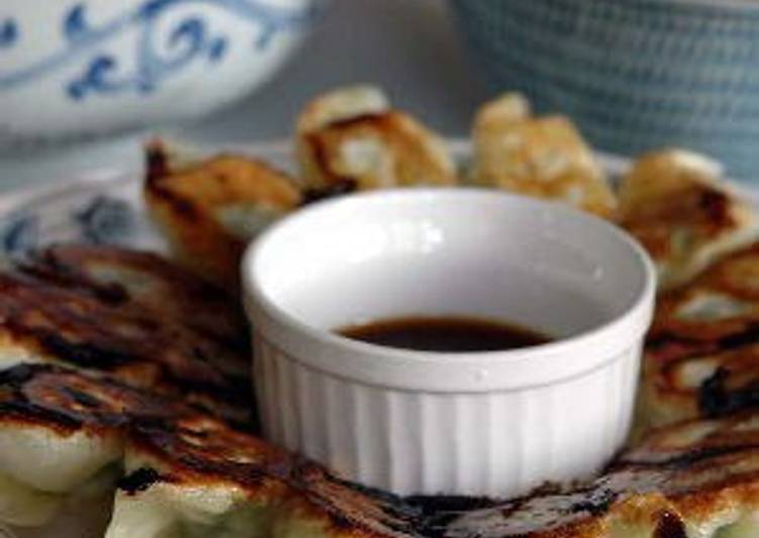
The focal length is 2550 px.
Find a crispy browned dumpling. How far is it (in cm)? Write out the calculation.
Pixel: (146, 286)
Edge pixels: (40, 252), (247, 325)
Size in the image = √((247 - 40)² + (325 - 252)²) = 219 px
Actual size ≈ 4.2 cm
Depth = focal length × actual size / size in the image = 2550 × 4.2 / 219 = 48.9 cm
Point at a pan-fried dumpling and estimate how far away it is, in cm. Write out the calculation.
Pixel: (367, 145)
Edge pixels: (296, 128), (454, 167)
Size in the image = √((454 - 296)² + (167 - 128)²) = 163 px
Actual size ≈ 3.3 cm
Depth = focal length × actual size / size in the image = 2550 × 3.3 / 163 = 51.6 cm
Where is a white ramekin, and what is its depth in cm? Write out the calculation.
Pixel: (449, 389)
Edge pixels: (255, 329), (640, 350)
Size in the image = √((640 - 255)² + (350 - 329)²) = 386 px
Actual size ≈ 6.9 cm
Depth = focal length × actual size / size in the image = 2550 × 6.9 / 386 = 45.6 cm
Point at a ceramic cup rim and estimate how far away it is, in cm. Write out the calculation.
Pixel: (445, 363)
Edge pixels: (245, 305), (648, 327)
Size in the image = √((648 - 245)² + (327 - 305)²) = 404 px
Actual size ≈ 7.0 cm
Depth = focal length × actual size / size in the image = 2550 × 7.0 / 404 = 44.2 cm
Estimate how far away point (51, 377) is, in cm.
43.6
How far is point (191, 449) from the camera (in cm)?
41.9
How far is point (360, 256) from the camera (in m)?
0.494
